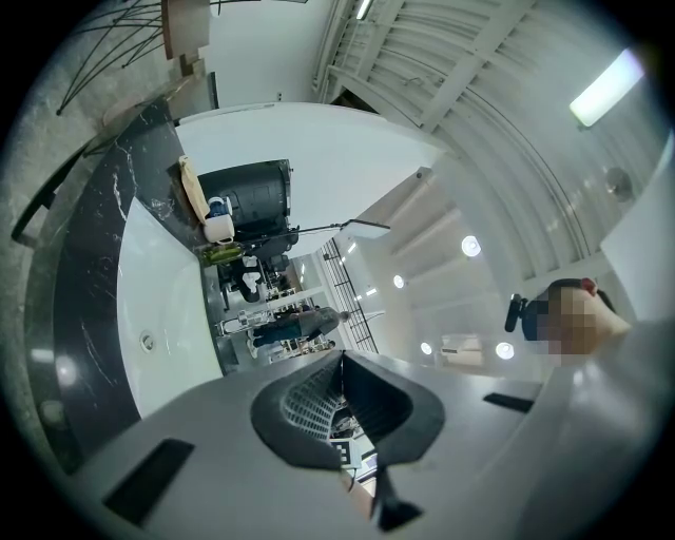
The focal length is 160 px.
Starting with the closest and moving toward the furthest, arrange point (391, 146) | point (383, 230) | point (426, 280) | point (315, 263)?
point (391, 146), point (383, 230), point (426, 280), point (315, 263)

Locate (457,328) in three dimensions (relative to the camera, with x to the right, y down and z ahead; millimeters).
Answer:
(4441, 2185, 5071)

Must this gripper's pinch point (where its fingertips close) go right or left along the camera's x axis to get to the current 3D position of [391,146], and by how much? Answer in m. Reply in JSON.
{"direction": "right", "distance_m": 0.413}

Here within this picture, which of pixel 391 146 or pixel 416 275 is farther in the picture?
pixel 416 275

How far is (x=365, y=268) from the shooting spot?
769.0 cm

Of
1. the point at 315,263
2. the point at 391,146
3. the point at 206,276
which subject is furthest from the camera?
the point at 315,263

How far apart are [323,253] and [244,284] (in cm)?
625.6

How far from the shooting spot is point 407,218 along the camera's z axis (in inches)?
251.96

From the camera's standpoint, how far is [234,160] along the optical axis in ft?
2.39

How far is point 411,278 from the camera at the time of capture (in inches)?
274.54

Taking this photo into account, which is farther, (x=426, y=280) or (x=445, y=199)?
(x=426, y=280)

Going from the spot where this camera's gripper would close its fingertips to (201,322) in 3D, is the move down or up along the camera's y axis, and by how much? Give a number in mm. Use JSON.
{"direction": "down", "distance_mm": 91}

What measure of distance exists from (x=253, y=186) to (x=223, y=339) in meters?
1.18

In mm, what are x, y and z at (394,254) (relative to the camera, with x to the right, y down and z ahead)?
(2707, -830, 7646)

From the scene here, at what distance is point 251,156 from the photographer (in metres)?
0.76

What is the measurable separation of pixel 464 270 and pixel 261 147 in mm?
6087

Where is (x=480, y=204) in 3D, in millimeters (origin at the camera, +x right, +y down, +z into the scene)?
(1262, -609, 1096)

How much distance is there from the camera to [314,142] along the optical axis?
89.1 cm

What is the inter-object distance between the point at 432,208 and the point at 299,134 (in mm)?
5932

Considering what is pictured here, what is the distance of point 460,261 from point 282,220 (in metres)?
5.58

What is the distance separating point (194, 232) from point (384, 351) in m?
7.74

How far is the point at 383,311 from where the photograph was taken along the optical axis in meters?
7.16

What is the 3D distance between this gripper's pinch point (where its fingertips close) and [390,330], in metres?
7.72

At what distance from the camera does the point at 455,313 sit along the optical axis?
5124mm

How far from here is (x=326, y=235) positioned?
425.9 centimetres

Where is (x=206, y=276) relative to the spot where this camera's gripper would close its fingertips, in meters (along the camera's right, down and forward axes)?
(-0.439, -0.036, 0.311)

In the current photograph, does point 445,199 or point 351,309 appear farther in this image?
point 351,309
